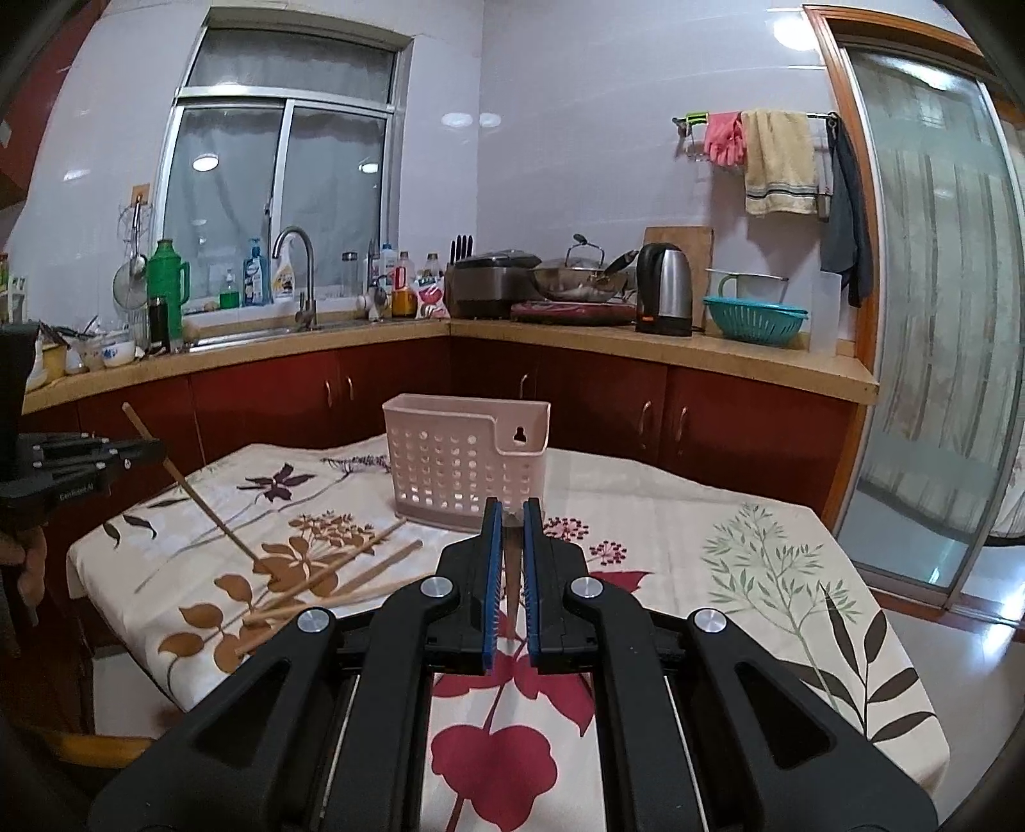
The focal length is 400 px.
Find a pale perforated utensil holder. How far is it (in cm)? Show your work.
Location: (457, 452)
Edges: (390, 459), (545, 469)
Span in the image = √((545 - 390)² + (469 - 459)²) = 155 px
Physical span ≈ 18.2 cm
Distance = focal length × physical span / span in the image = 400 × 18.2 / 155 = 47.0 cm
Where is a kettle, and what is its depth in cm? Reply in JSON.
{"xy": [664, 270], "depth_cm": 85.1}
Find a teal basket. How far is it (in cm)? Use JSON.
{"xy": [753, 322], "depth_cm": 83.3}
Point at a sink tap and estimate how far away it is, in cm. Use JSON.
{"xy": [307, 304], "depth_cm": 126.6}
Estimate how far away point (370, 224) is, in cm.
163.7
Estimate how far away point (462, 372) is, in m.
1.22
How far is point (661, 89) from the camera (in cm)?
102.1
